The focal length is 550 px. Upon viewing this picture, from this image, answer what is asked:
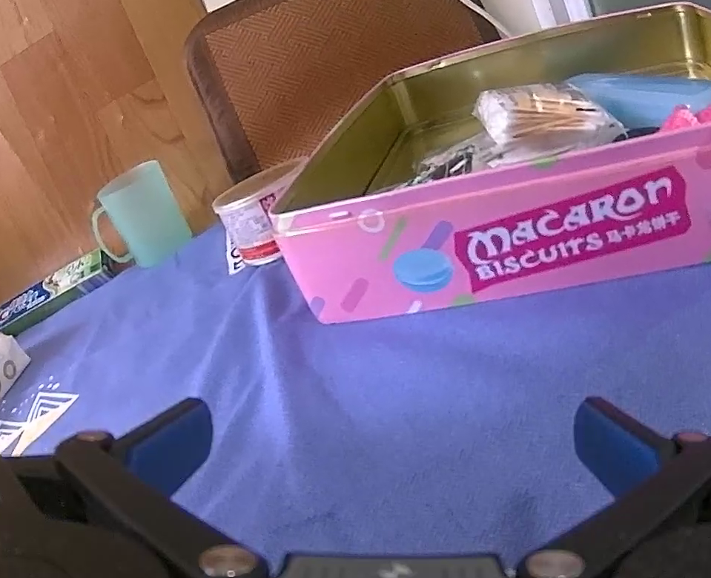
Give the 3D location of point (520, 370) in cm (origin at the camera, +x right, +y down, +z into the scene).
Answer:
(6.8, 3.4, 21.9)

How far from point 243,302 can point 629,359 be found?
24.9 cm

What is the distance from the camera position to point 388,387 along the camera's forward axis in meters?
0.244

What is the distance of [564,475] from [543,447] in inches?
0.58

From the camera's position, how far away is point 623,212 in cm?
21.6

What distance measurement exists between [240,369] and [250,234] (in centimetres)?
13.6

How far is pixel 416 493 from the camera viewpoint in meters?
0.191

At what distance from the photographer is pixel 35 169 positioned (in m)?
0.610

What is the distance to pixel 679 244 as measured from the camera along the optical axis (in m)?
0.217

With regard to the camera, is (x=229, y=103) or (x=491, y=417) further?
(x=229, y=103)

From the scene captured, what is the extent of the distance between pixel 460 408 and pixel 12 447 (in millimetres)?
325

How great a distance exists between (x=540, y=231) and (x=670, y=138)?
0.235ft

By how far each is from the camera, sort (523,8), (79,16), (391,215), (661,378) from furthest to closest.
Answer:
(523,8), (79,16), (391,215), (661,378)

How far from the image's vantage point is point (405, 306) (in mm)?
283

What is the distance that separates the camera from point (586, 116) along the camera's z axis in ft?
0.989

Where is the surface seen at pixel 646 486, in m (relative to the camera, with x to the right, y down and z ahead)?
(0.042, 0.029, 0.069)

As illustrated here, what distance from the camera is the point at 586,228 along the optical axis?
22.7cm

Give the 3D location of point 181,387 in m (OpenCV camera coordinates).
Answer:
(-0.103, 0.058, 0.311)

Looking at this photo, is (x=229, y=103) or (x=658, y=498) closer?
(x=658, y=498)

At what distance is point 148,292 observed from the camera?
0.497 metres

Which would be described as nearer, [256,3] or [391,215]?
[391,215]

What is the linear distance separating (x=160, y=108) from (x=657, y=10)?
0.558 meters

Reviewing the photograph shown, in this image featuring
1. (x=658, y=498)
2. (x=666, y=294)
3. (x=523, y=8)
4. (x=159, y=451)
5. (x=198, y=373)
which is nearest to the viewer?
(x=658, y=498)
